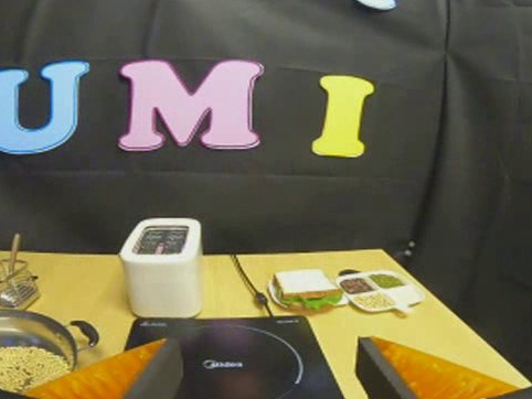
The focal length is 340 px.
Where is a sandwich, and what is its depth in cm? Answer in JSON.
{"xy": [302, 288], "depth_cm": 60.4}
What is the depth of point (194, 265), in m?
0.525
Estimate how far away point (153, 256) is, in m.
0.503
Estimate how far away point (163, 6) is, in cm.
68.9
